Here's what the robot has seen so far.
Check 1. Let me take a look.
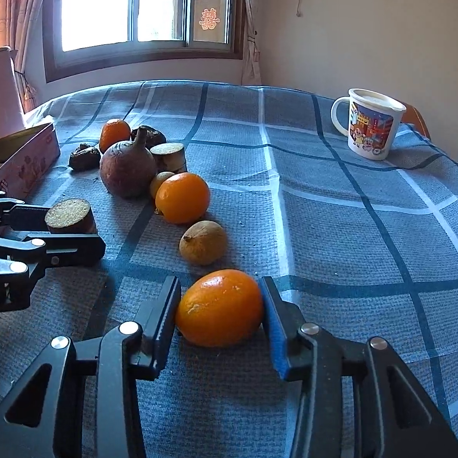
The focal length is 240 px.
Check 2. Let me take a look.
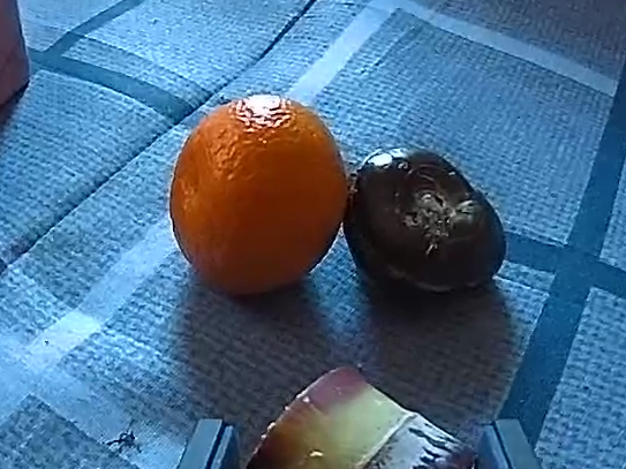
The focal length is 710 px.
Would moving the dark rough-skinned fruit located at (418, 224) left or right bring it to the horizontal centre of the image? left
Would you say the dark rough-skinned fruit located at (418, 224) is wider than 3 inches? no
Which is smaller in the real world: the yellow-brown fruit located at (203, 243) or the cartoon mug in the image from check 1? the yellow-brown fruit
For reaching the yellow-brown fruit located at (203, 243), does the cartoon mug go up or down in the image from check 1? down
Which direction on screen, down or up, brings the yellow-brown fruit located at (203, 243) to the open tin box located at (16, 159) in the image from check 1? up
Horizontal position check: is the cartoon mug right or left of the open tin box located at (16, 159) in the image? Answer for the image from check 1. right
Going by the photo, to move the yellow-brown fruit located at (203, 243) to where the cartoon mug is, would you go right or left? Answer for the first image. right
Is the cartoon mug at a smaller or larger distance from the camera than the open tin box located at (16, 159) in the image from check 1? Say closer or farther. farther
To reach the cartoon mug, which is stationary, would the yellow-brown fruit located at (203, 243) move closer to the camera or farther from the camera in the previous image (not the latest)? farther
